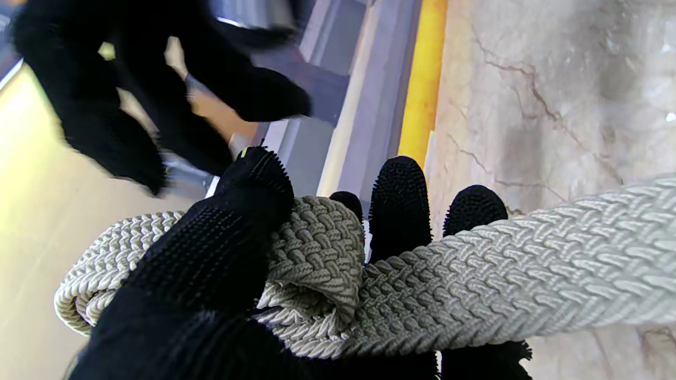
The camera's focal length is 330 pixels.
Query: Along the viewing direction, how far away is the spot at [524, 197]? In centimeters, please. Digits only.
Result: 31.7
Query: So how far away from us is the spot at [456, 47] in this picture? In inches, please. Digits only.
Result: 24.6
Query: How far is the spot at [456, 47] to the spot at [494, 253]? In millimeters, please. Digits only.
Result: 623
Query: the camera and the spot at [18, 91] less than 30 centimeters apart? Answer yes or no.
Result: no
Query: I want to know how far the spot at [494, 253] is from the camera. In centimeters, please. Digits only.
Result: 9.0
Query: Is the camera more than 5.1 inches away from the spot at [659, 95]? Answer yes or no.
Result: yes
